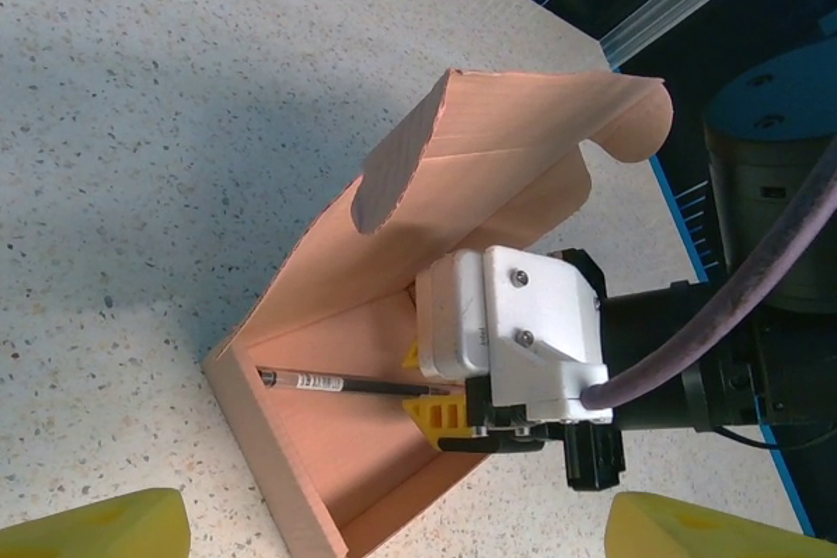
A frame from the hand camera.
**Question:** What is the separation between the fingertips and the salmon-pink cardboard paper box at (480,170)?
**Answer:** 141 millimetres

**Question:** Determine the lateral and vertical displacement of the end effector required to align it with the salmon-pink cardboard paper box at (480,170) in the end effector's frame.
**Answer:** right: 30 millimetres, up: 30 millimetres

